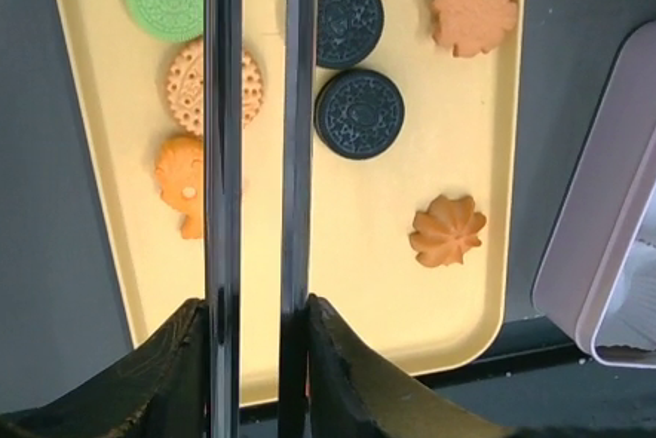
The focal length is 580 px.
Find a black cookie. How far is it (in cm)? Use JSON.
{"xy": [358, 109], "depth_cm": 29.1}
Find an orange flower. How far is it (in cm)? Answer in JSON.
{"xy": [477, 12], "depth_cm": 28.0}
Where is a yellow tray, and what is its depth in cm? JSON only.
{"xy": [434, 318], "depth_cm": 36.0}
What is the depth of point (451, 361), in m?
0.36
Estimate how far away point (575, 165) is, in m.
0.34
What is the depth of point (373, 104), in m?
0.29
